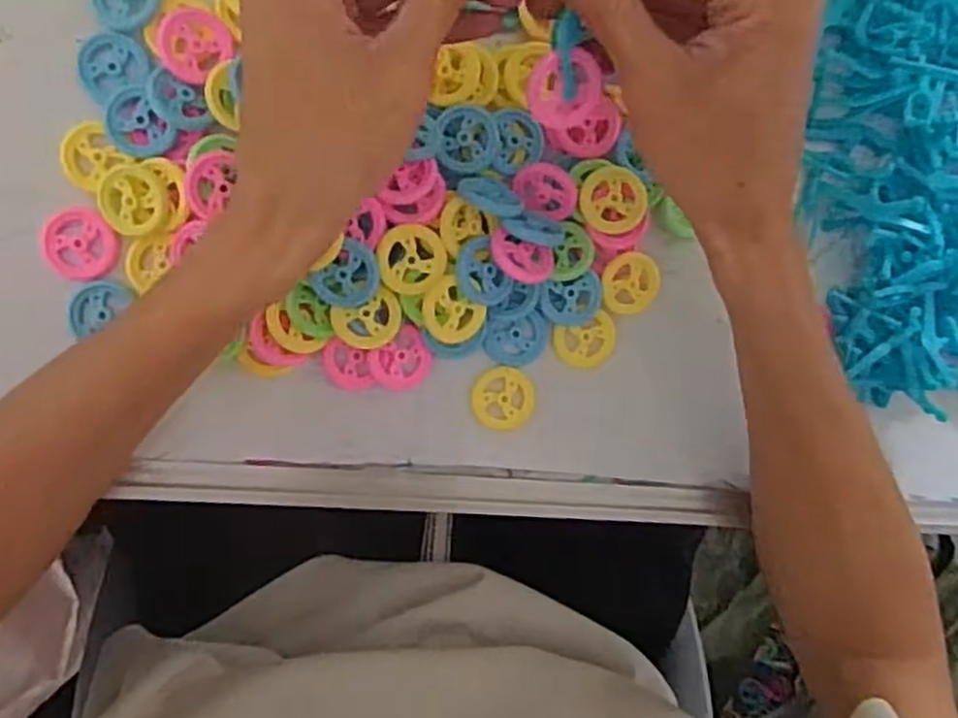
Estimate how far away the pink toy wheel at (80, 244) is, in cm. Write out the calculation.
Edges: (40, 244), (119, 244)
Real size ≈ 3.3 cm
Size in the image = 119 − 40 = 79 px
Focal length ≈ 780 px
Depth = focal length × real size / size in the image = 780 × 3.3 / 79 = 32.6 cm
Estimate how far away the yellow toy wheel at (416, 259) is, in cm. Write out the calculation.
Edges: (376, 259), (448, 259)
Real size ≈ 3.0 cm
Size in the image = 448 − 376 = 72 px
Depth = focal length × real size / size in the image = 780 × 3.0 / 72 = 32.5 cm
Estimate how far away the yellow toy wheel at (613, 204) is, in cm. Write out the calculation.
Edges: (578, 200), (648, 200)
Real size ≈ 3.1 cm
Size in the image = 648 − 578 = 70 px
Depth = focal length × real size / size in the image = 780 × 3.1 / 70 = 34.5 cm
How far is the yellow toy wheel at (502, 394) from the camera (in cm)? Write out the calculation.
Edges: (469, 398), (535, 398)
Real size ≈ 3.1 cm
Size in the image = 535 − 469 = 66 px
Depth = focal length × real size / size in the image = 780 × 3.1 / 66 = 36.6 cm
